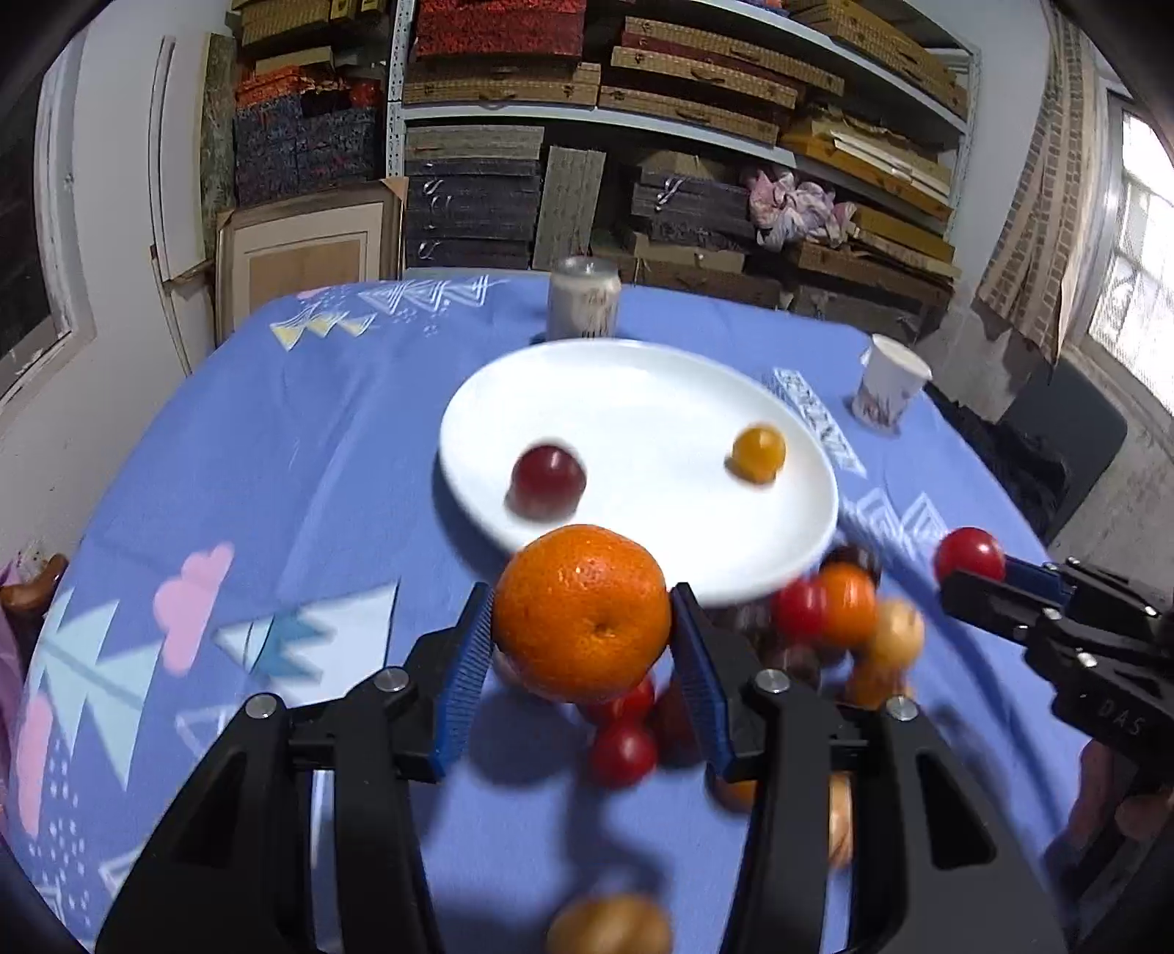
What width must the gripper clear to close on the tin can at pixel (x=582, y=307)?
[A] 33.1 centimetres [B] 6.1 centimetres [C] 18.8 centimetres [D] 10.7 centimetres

[B]

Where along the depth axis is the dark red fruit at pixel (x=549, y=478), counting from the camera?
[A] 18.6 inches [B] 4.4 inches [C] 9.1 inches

[C]

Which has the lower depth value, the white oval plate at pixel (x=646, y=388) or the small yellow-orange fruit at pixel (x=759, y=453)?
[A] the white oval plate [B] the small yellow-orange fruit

[B]

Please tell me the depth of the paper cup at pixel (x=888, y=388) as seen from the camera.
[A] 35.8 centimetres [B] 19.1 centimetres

[A]

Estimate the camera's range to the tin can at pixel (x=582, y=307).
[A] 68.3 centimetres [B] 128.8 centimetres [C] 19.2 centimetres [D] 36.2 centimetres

[D]

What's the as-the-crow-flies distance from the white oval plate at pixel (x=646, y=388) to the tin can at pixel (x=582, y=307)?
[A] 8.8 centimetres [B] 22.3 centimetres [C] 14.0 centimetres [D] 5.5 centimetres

[A]

